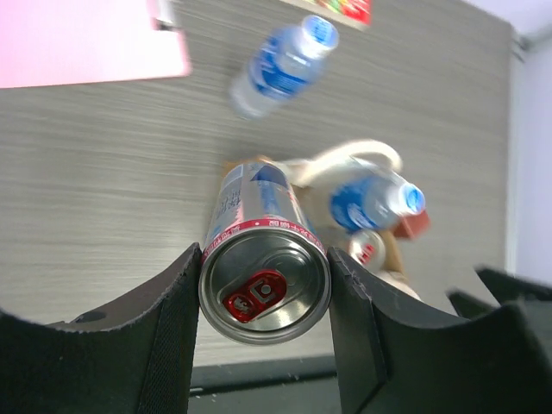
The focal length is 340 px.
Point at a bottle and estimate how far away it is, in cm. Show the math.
Pixel: (288, 64)
Edge pixels: (260, 49), (306, 87)
Span in the image = √((306 - 260)² + (87 - 49)²) = 60 px
True span ≈ 6.5 cm
Depth = focal length × true span / span in the image = 340 × 6.5 / 60 = 36.8 cm
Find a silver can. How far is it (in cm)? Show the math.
Pixel: (265, 280)
Edge pixels: (203, 253), (324, 253)
Span in the image = 324 - 203 = 121 px
True span ≈ 4.5 cm
Depth = focal length × true span / span in the image = 340 × 4.5 / 121 = 12.6 cm
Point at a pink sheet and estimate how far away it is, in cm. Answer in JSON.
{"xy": [56, 42], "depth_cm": 40.4}
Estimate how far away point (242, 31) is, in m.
0.500
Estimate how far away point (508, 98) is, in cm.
75.2
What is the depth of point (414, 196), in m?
0.355
